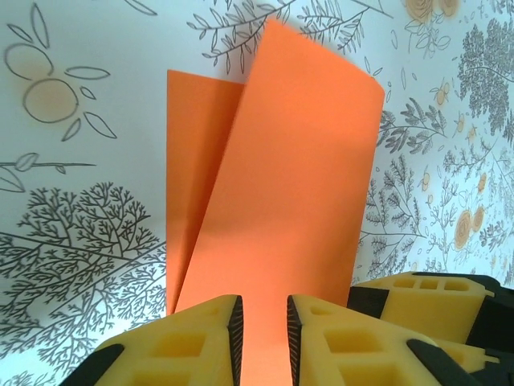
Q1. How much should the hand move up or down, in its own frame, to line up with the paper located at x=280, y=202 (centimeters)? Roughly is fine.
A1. Up by 1cm.

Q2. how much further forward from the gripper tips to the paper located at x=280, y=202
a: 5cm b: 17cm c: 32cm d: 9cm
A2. a

